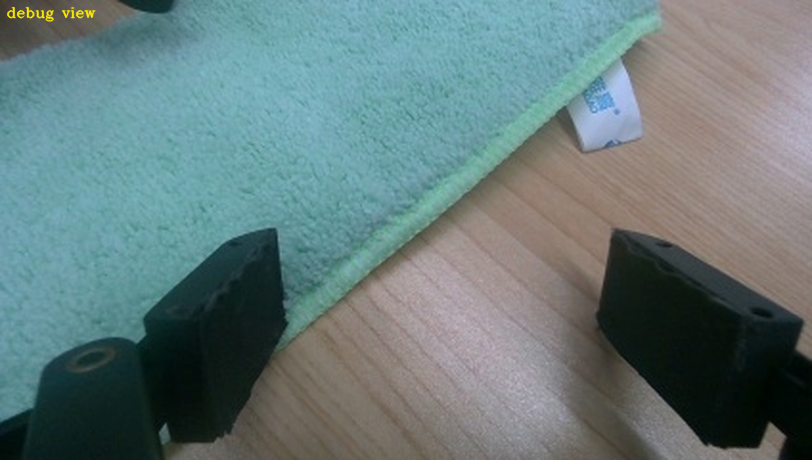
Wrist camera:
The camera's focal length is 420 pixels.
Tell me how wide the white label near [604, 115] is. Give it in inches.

0.8 inches

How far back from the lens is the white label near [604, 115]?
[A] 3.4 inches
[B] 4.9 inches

[B] 4.9 inches

